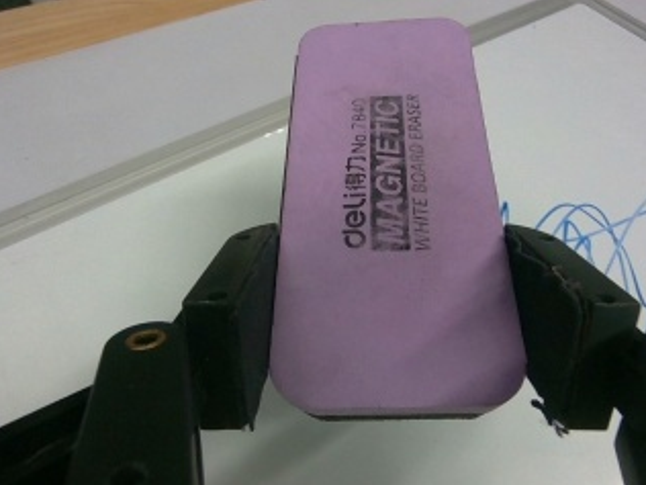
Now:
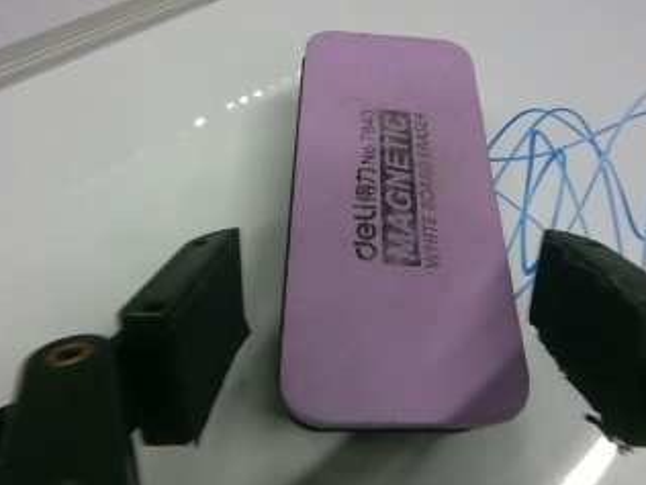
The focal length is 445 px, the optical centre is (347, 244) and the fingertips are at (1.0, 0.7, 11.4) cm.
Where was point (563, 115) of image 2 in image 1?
[588, 210]
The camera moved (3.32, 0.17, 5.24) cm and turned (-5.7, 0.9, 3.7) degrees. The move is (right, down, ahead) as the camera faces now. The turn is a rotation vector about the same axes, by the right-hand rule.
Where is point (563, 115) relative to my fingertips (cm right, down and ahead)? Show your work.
Match in image 1: (588, 210)
Lens distortion: small
With the camera's turn undone = (588, 210) rotated by (5.7, -0.9, -3.7) degrees = (578, 150)
Disparity in y = 150 − 115 = 35 px
Pixels from centre = 150 − 244 = -94 px
Depth = (focal length × move down − pixels from centre × move ahead) / disparity = (445 × 0.17 − (-94) × 5.24) / 35 = (75.65 − (-492.56)) / 35 = 568.21 / 35 = 16.2 cm
Right of the camera = (x − centre x) × depth / focal length = (563 − 347) × 16.2 / 445 = 7.9 cm
Down from the camera = (y − centre y) × depth / focal length = (115 − 244) × 16.2 / 445 = -4.7 cm
Offset = (right, down, depth) − fingertips = (7.9, -4.7, 16.2) − (1.0, 0.7, 11.4) = (6.9, -5.4, 4.8) cm
Between the fingers? no
